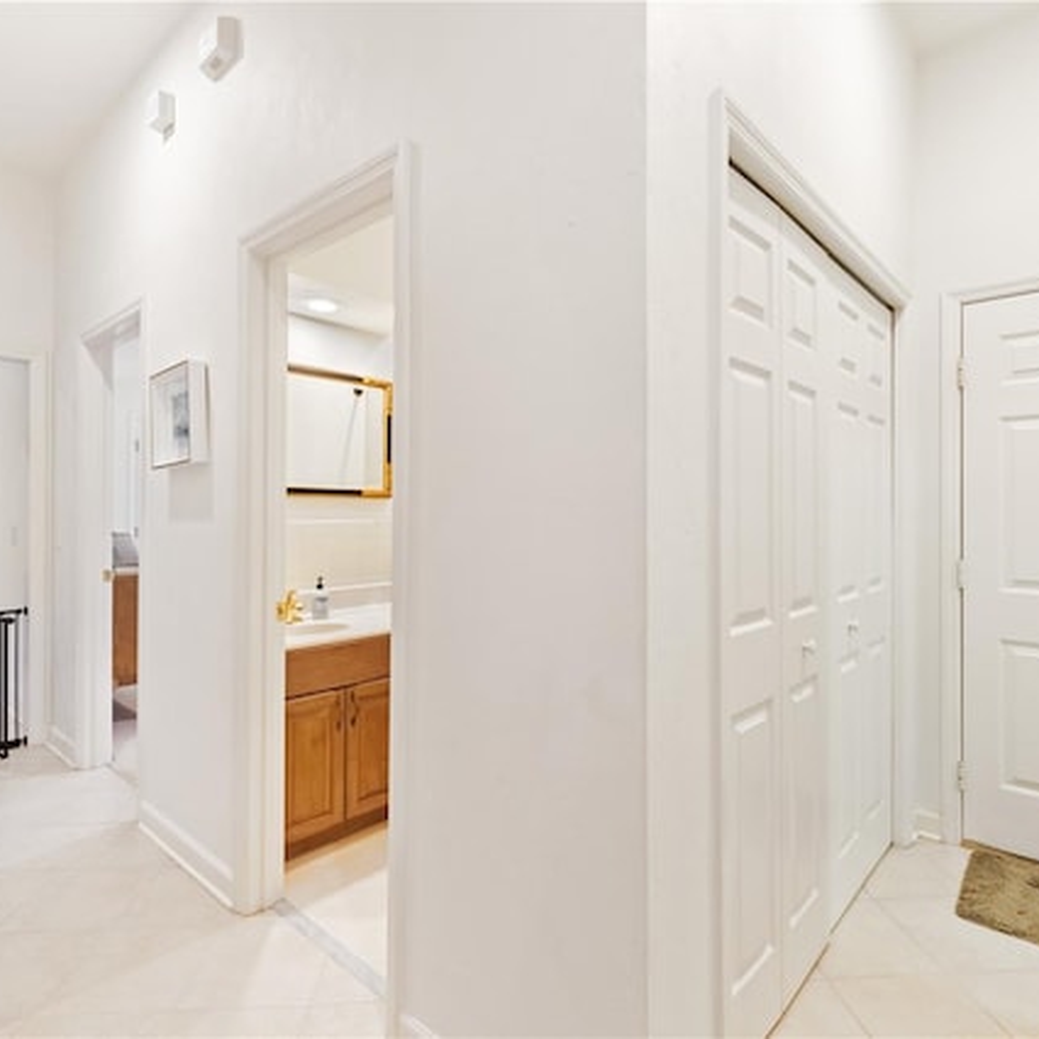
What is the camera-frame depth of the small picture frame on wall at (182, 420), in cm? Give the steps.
Edge pixels: (179, 361), (178, 465)
Real size across the view ~ 36.3 cm
Apparent size = sqrt((179 - 178)**2 + (465 - 361)**2) = 104 px
Focal length ~ 710 px
Depth = focal length * real size / apparent size = 710 * 36.3 / 104 = 247.8 cm
